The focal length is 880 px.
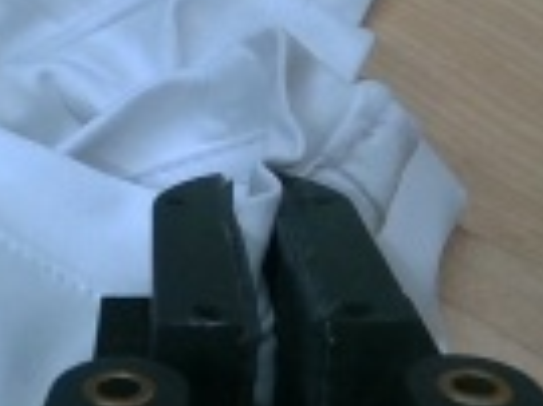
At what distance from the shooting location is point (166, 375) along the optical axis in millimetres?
72

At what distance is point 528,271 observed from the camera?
15.3cm

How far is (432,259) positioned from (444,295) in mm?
26

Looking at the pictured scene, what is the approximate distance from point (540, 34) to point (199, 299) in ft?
0.40

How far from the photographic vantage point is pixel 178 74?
6.07 inches

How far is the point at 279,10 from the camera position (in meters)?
0.17

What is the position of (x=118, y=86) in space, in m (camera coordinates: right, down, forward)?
(-0.029, -0.022, 0.165)

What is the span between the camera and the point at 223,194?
0.343 ft

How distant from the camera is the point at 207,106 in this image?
0.490 ft

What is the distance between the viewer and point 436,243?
0.428 feet

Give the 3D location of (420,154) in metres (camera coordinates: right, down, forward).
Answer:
(0.022, -0.007, 0.137)

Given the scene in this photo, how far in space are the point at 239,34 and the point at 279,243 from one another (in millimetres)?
79

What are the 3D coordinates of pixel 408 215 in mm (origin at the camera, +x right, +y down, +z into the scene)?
(19, 2, 128)

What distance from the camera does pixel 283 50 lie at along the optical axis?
0.495 feet

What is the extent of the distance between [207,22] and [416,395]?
11.0 centimetres

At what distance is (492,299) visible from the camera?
0.495ft
